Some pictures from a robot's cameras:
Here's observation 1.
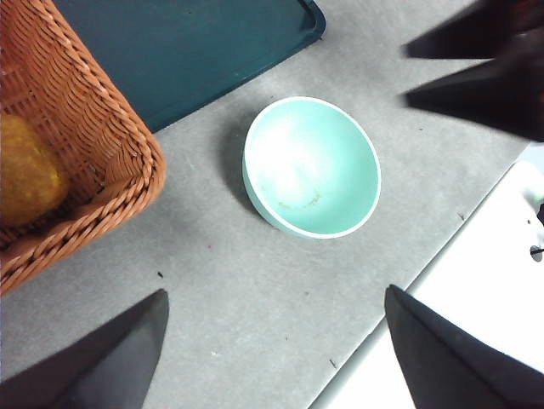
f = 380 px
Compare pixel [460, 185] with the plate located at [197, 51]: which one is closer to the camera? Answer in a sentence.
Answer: The plate located at [197, 51] is nearer.
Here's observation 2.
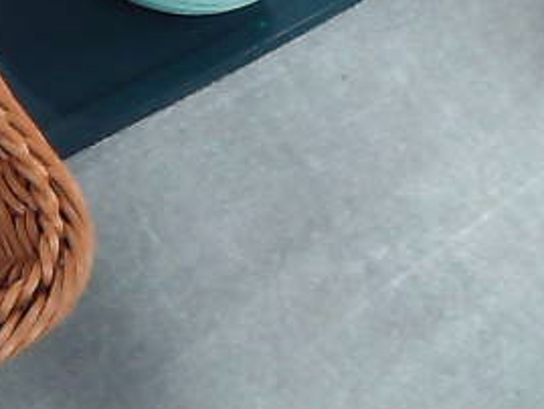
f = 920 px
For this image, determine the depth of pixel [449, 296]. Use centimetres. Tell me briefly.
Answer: Around 36 centimetres.
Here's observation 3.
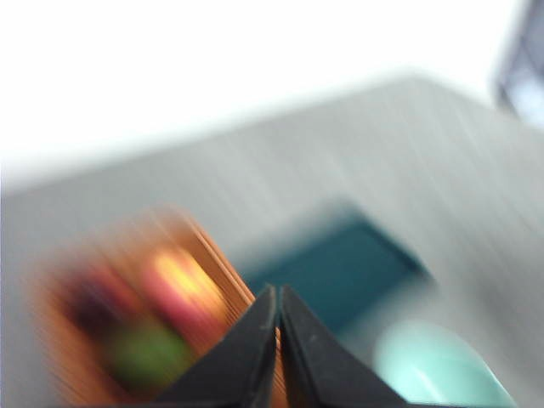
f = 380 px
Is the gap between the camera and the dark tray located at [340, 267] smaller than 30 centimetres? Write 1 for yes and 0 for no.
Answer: 0
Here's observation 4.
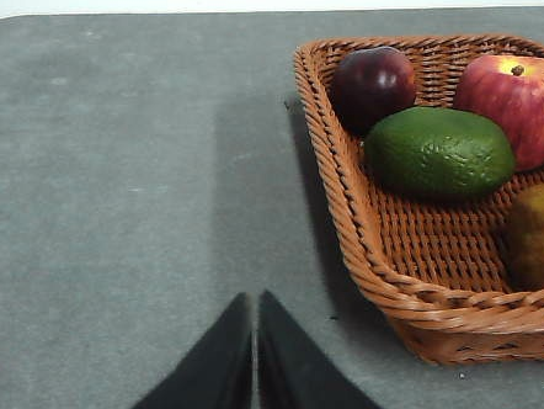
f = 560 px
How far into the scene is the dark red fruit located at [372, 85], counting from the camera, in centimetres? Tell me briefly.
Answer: Maybe 38 centimetres.
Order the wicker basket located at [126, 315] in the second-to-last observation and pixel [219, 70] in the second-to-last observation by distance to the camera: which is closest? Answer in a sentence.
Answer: The wicker basket located at [126, 315] in the second-to-last observation is closest.
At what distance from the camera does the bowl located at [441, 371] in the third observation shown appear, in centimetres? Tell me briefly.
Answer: Roughly 43 centimetres from the viewpoint.
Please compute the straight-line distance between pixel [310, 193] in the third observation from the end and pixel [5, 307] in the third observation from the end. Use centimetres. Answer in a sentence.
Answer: I get 15 centimetres.
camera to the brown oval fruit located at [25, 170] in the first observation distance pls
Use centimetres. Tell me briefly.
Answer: Looks like 23 centimetres.
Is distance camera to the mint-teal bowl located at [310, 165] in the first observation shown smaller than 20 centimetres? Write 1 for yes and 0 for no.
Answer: 0
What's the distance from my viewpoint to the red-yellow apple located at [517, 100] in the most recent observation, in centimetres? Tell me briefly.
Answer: Depth: 33 centimetres.
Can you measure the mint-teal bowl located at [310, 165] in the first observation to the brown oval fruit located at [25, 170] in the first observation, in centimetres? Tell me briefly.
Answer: ~23 centimetres
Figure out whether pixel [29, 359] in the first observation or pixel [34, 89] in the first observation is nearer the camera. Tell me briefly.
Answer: Pixel [29, 359] in the first observation, it seems.
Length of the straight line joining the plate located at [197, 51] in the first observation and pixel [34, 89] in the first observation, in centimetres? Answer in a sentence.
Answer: My estimate is 14 centimetres.
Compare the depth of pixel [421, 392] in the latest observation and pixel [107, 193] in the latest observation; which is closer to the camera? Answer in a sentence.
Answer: Pixel [421, 392] in the latest observation is the nearer one.
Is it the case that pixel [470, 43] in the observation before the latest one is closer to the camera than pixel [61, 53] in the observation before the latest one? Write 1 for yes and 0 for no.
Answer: 0
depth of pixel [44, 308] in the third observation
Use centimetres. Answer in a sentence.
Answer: The depth is 39 centimetres.
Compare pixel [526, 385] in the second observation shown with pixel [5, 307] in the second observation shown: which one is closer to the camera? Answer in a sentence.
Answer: It looks like pixel [5, 307] in the second observation shown is nearer.
